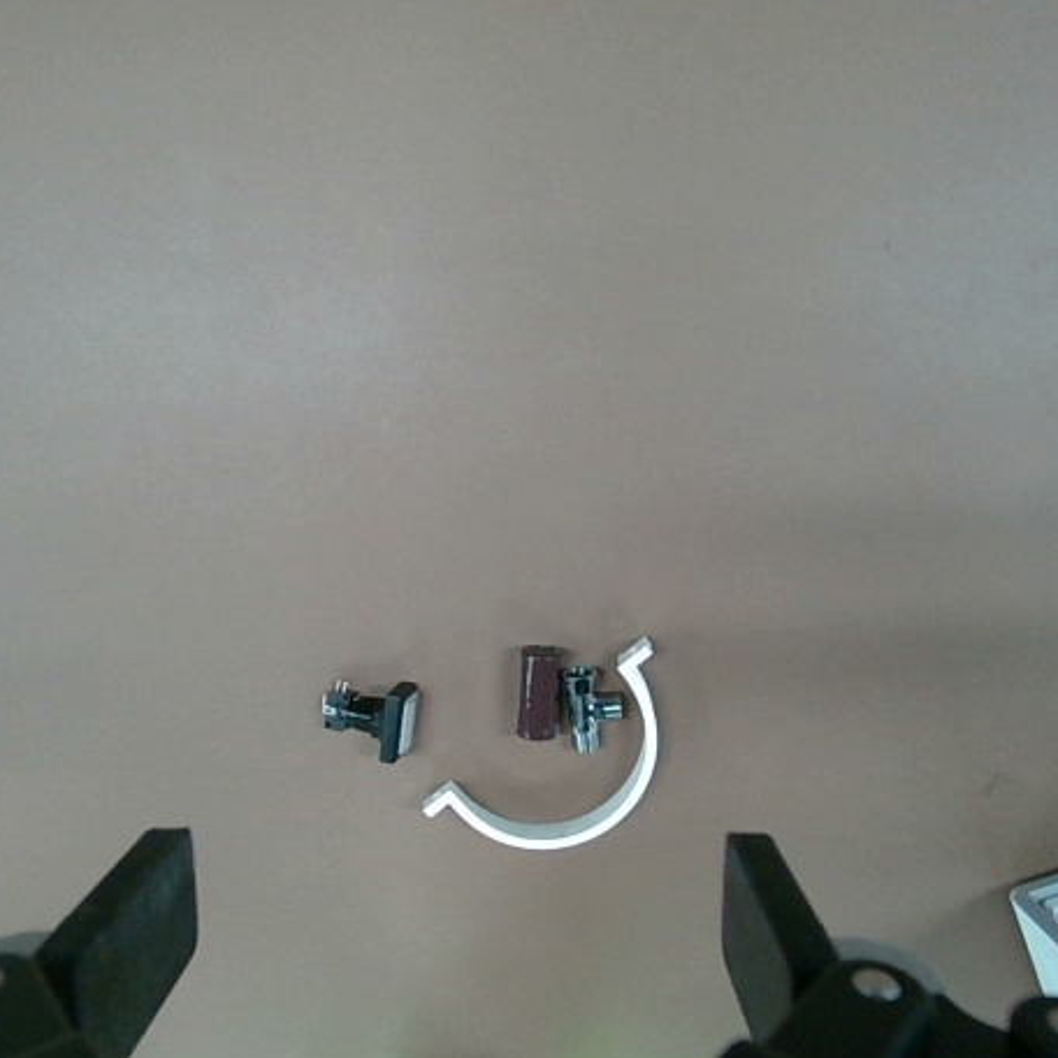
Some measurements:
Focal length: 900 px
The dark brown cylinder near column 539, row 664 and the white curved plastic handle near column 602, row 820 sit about 122 millimetres from each other.
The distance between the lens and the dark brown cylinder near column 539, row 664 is 610 millimetres.
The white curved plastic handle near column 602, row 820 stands 23 millimetres high.
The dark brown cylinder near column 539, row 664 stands 26 millimetres high.
